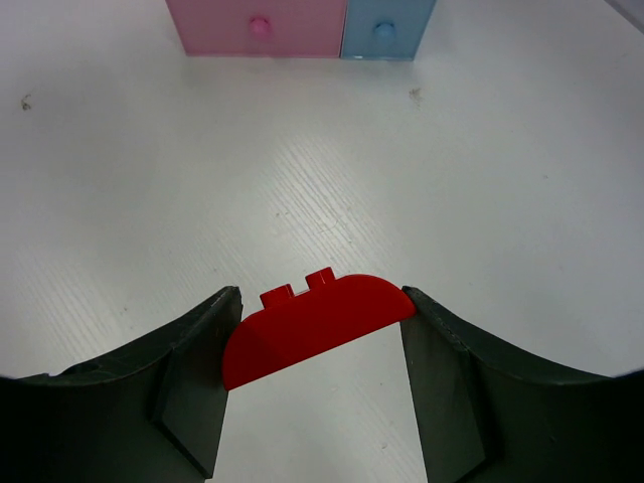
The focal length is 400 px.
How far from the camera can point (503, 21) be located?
41.0cm

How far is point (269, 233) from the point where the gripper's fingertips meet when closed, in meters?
0.184

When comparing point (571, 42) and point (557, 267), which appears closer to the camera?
point (557, 267)

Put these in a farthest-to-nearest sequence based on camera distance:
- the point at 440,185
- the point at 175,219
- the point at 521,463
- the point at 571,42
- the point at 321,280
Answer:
the point at 571,42
the point at 440,185
the point at 175,219
the point at 321,280
the point at 521,463

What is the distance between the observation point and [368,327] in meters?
0.122

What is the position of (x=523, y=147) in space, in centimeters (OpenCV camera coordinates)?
(19.0, -8.6, 36.5)

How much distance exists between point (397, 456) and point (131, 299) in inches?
9.04

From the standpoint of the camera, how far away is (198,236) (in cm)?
32.2

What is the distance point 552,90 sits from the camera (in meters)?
0.386

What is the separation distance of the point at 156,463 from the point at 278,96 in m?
0.340

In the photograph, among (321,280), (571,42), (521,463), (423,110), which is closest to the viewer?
(521,463)

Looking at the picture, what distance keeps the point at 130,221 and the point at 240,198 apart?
0.092m

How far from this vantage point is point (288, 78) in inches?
14.72

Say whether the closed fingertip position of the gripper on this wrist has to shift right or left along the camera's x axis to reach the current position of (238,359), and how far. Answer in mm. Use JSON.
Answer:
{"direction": "left", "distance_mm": 24}

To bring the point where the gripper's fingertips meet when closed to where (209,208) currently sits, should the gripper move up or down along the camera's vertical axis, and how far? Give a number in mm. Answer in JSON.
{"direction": "up", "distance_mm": 47}

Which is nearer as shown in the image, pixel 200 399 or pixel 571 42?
pixel 200 399

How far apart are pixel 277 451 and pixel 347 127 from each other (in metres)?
0.271

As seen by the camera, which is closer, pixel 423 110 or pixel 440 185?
pixel 440 185

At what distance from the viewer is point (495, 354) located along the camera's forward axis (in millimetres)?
81

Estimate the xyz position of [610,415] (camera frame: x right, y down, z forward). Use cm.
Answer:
(3.3, 2.0, 4.4)

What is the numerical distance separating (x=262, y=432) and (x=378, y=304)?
20.6 cm

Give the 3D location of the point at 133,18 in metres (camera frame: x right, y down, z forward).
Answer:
(-0.182, -0.218, 0.386)

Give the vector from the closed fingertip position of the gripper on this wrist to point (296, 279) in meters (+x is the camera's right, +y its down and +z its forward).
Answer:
(-0.018, 0.010, 0.166)

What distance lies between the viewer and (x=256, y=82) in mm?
371

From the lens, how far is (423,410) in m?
0.114

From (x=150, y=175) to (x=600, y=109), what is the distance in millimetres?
427

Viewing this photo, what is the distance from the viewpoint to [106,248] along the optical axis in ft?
1.034
